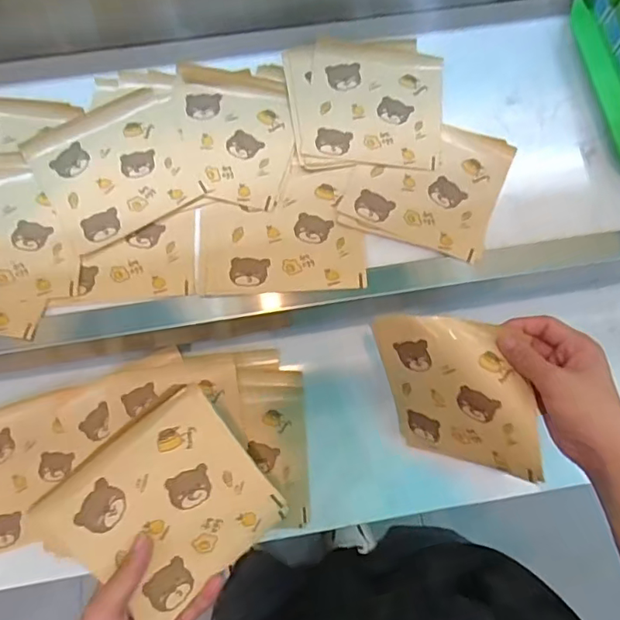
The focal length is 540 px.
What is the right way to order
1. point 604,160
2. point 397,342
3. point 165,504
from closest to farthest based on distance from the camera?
point 165,504 < point 397,342 < point 604,160

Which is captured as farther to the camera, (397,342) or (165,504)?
(397,342)

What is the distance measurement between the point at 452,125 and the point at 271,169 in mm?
194

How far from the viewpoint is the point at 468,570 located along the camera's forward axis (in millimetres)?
438

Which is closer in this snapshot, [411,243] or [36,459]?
[411,243]

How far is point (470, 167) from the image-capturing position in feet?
1.782

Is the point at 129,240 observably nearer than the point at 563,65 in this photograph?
Yes

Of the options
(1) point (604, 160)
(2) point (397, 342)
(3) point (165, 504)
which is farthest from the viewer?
(1) point (604, 160)

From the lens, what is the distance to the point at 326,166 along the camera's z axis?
1.778 ft

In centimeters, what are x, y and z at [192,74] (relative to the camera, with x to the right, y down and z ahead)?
(-12.5, -25.1, 57.5)

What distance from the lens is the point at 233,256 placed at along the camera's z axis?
509 mm

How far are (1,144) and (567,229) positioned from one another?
1.889ft

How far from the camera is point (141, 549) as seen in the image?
413 millimetres

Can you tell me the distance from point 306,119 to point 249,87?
0.074m

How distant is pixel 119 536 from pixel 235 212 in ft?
0.987

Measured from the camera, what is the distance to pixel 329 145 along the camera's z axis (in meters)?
0.549

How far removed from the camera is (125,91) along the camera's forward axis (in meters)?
0.570

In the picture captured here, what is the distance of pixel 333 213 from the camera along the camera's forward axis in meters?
0.525

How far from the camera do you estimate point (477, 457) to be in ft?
1.571

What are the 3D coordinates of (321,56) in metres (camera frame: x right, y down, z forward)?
(0.012, -0.272, 0.580)

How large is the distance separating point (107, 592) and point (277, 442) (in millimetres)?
219

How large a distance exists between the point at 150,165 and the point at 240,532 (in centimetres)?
35.9

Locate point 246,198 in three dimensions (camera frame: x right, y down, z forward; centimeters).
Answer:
(-6.3, -10.9, 52.9)
